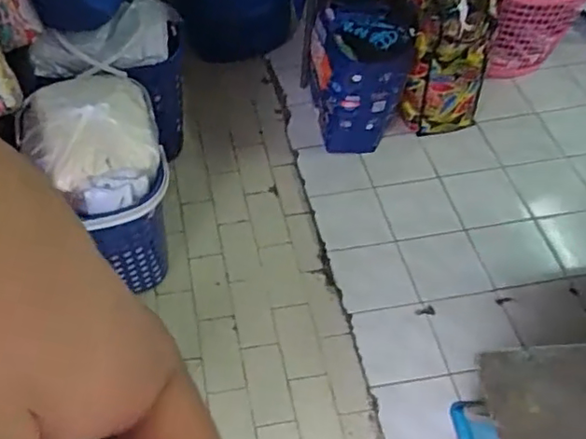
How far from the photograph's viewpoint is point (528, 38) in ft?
6.00

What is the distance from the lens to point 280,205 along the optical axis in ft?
5.50

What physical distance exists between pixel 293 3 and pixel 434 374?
1149mm

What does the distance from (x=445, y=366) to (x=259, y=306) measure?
461 millimetres

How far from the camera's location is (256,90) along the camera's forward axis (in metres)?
1.94

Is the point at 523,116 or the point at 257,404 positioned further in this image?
the point at 523,116

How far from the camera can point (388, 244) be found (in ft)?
5.19

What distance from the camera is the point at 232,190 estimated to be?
1703 mm

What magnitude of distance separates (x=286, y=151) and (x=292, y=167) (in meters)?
0.06

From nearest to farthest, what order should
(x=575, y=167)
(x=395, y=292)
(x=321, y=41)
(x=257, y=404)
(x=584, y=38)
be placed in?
(x=257, y=404), (x=395, y=292), (x=321, y=41), (x=575, y=167), (x=584, y=38)

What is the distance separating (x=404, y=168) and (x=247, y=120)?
1.663 feet

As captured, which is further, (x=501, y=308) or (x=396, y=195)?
(x=396, y=195)

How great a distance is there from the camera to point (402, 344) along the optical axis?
1.41m

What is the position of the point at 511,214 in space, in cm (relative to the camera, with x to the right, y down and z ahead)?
(58.6, -1.0, 166.5)

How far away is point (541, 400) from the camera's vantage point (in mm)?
1049

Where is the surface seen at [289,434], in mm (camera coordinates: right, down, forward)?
(-9, 483, 1287)

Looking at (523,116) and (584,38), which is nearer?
(523,116)

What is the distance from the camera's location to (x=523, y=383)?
1059 mm

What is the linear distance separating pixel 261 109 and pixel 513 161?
0.77m

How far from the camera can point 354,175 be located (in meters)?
1.72

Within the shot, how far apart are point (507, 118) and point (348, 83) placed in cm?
57.7

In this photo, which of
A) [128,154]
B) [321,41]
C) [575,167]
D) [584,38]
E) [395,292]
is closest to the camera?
[128,154]

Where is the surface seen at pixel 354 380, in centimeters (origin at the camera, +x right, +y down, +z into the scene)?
(14.0, 37.7, 136.4)
